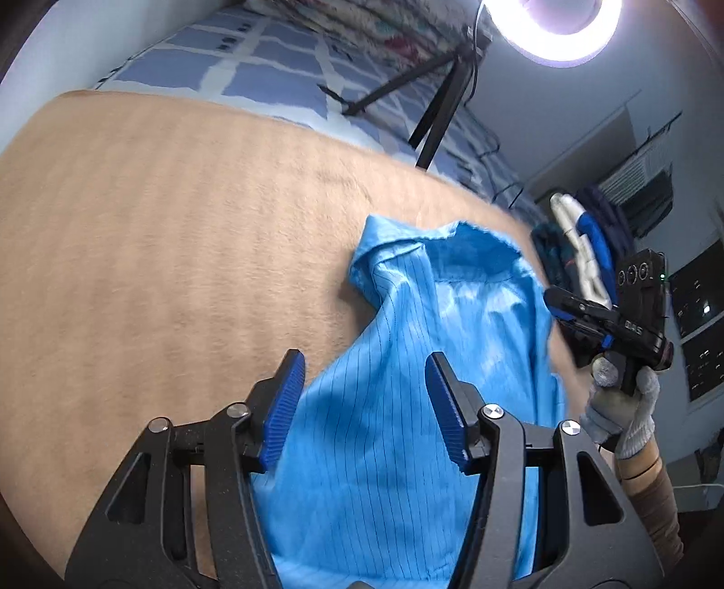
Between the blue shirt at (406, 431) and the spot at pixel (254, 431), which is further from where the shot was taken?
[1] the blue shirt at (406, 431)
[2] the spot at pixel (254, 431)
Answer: 1
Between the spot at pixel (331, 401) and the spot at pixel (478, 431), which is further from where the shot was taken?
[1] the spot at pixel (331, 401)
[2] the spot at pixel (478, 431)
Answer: 1
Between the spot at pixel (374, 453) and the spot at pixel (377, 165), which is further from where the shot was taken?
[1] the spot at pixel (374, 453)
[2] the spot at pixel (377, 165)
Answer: 2
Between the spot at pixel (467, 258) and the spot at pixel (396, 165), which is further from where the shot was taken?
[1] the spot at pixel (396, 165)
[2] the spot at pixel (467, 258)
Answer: 1
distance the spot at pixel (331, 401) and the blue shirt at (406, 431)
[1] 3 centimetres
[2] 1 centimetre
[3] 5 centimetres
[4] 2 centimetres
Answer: 3
